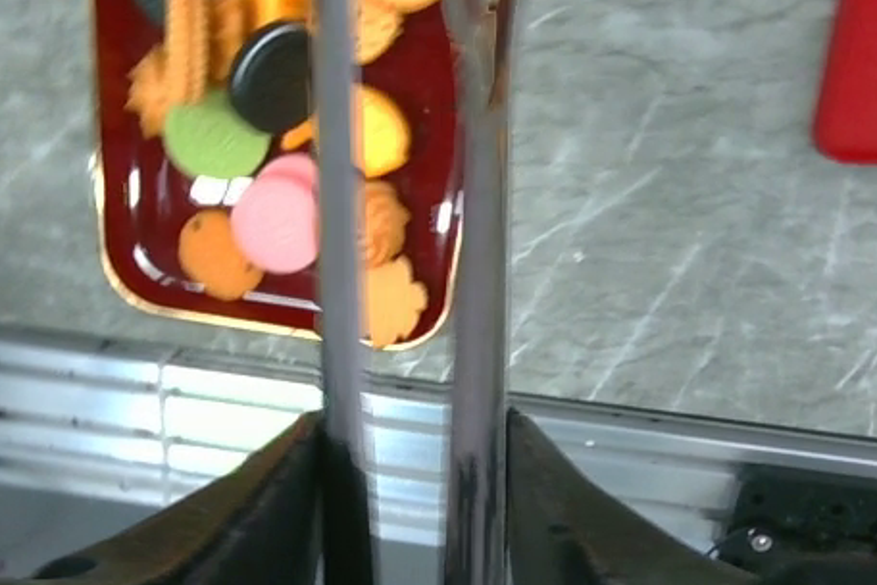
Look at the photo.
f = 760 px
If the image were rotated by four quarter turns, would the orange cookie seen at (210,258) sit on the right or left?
Left
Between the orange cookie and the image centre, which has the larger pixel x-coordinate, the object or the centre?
The centre
